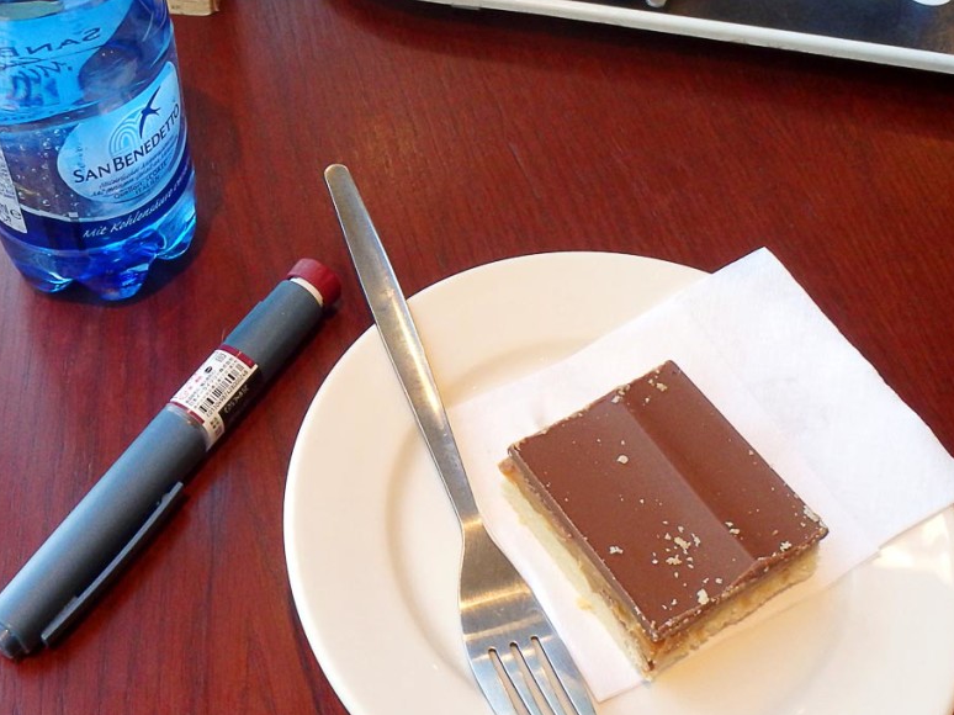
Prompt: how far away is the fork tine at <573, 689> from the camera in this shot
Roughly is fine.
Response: Maybe 39cm.

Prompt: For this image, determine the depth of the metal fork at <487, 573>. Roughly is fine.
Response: About 41cm from the camera.

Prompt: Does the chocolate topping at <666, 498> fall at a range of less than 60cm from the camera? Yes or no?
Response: yes

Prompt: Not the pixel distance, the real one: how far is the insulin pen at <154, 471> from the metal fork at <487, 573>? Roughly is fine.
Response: About 10cm apart.

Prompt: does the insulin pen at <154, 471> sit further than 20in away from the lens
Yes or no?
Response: no

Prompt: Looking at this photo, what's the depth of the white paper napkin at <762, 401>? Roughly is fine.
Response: Close to 44cm.

